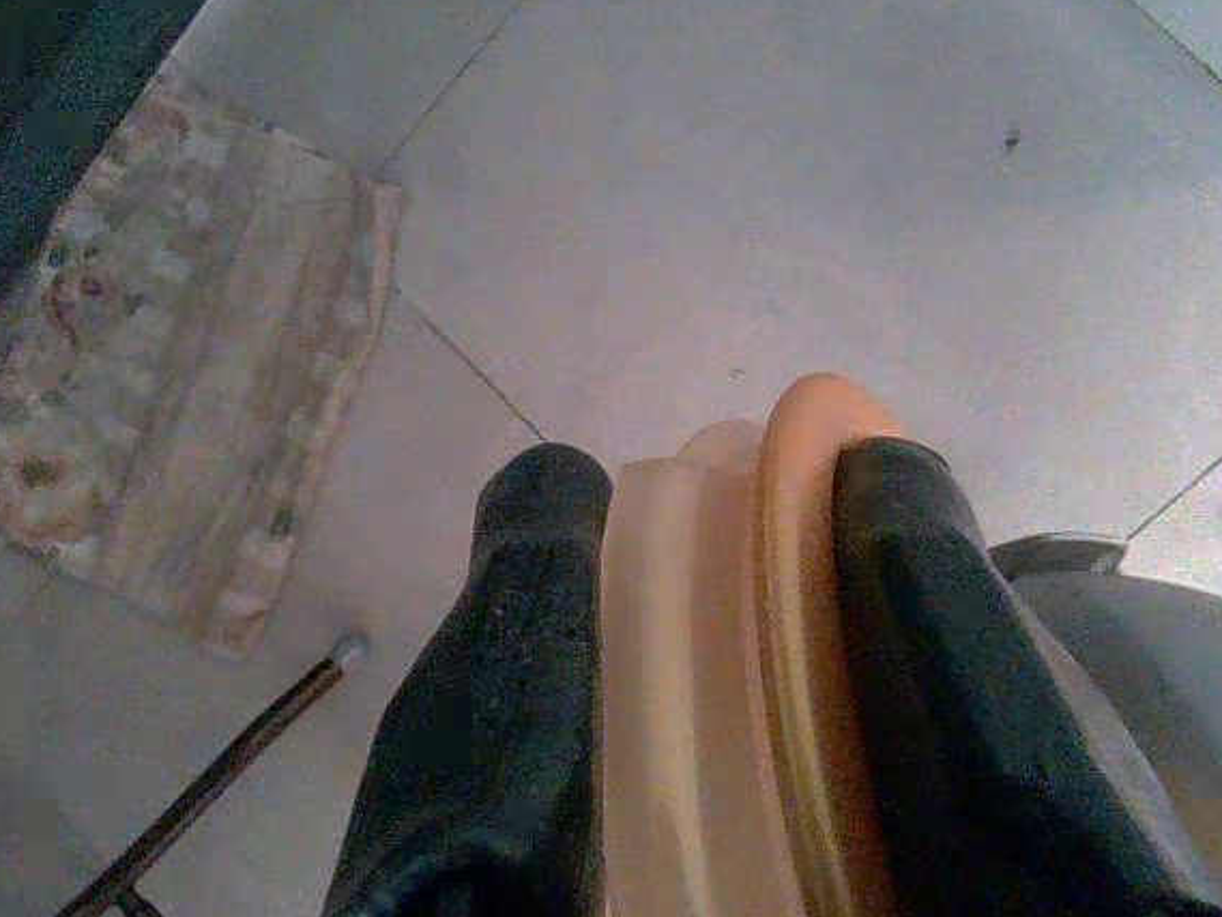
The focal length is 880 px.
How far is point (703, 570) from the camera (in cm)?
8.1
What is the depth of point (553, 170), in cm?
63.8
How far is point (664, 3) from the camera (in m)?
0.612
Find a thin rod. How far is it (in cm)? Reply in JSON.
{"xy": [194, 802], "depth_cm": 61.3}
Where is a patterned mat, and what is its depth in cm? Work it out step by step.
Position in the image: (172, 394)
Opposite edges: (69, 572), (297, 138)
Span in pixels = √((297 - 69)² + (572 - 138)²) = 490 px
Actual span ≈ 38.5 cm
Depth = focal length × actual span / span in pixels = 880 × 38.5 / 490 = 69.1 cm
